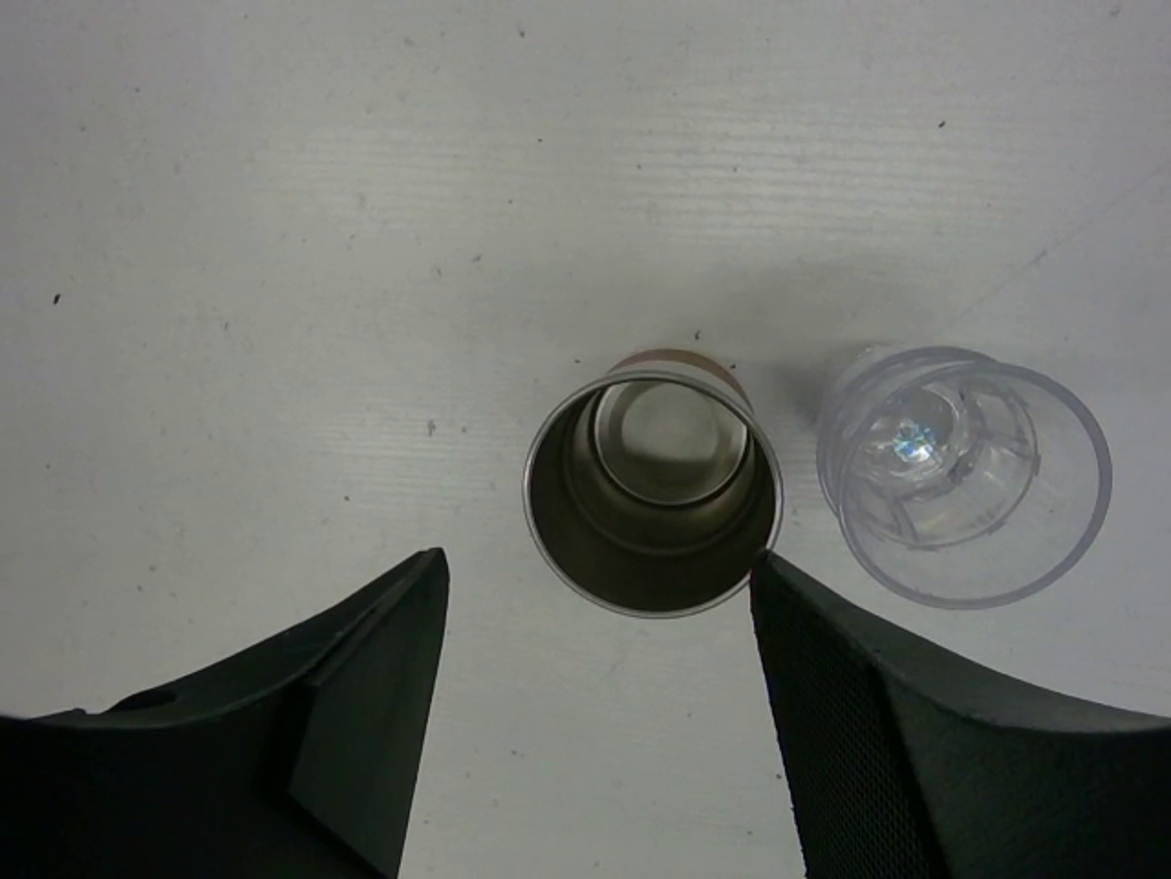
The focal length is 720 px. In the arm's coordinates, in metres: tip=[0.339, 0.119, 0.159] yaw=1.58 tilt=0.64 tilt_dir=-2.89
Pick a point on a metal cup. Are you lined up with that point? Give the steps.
Metal cup: pixel (654, 486)
Going straight down, the gripper lands at: (662, 401)
Error right in the picture ≈ -0.003 m
Error up in the picture ≈ -0.036 m
Picture right, in the arm's axes = (cos(yaw), sin(yaw)) = (cos(1.58), sin(1.58)) = (-0.009, 1.000)
Picture up, in the arm's axes = (-sin(yaw), cos(yaw)) = (-1.000, -0.009)
Move = error right · picture right + error up · picture up = -0.003 · (-0.009, 1.000) + (-0.036) · (-1.000, -0.009) = (0.036, -0.003) m
Goal = tip + move = (0.339, 0.119) + (0.036, -0.003) = (0.375, 0.116) m
Length of the move = √(0.036² + (-0.003)²) = 0.036 m
Lined up (within 0.02 m)? 0.036 ≥ 0.02, so no
